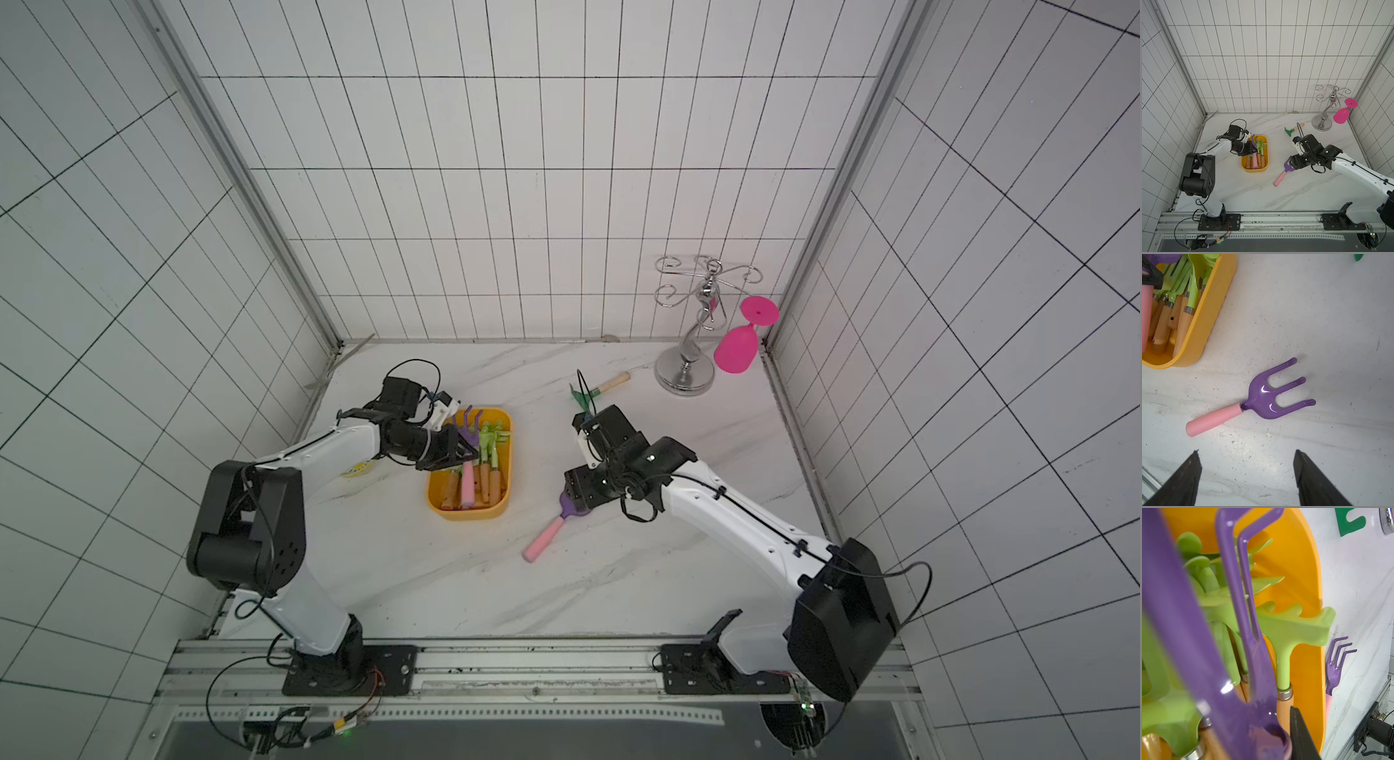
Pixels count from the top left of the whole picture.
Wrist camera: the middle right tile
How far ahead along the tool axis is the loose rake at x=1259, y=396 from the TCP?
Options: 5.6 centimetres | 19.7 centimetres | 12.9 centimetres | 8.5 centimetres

12.9 centimetres

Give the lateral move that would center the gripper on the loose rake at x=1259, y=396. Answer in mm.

16 millimetres to the right

